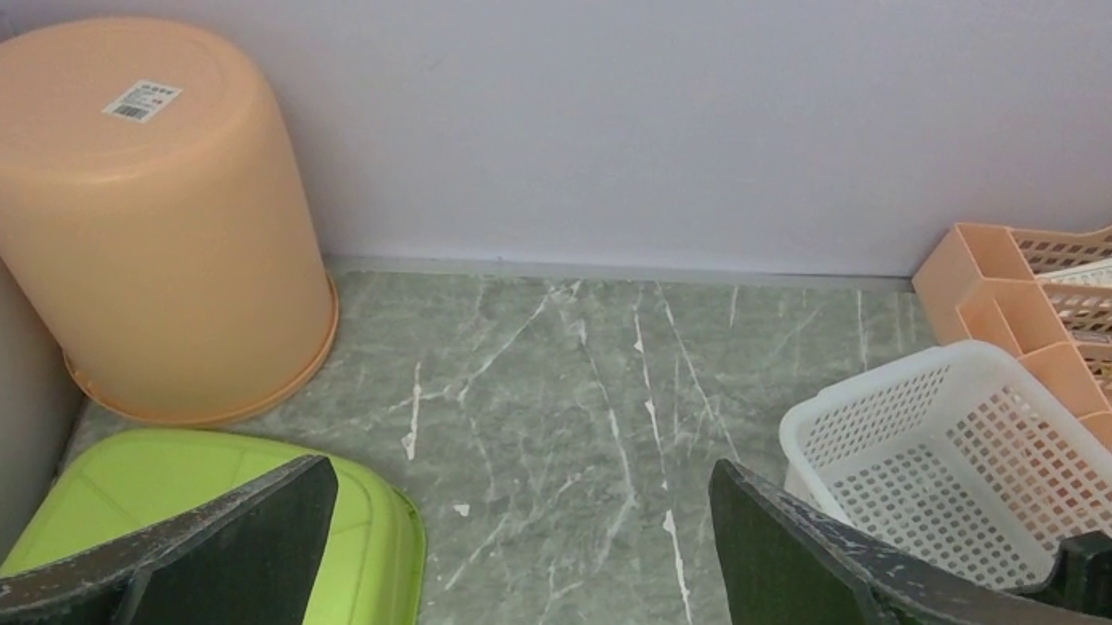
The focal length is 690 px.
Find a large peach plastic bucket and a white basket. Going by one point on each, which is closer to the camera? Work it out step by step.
Large peach plastic bucket: pixel (117, 153), depth ≈ 42.5 cm
White basket: pixel (938, 452), depth ≈ 67.8 cm
Compare the depths: 42.5 < 67.8
Closer to the camera: large peach plastic bucket
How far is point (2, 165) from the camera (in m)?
0.41
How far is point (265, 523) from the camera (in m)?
0.11
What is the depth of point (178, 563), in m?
0.09
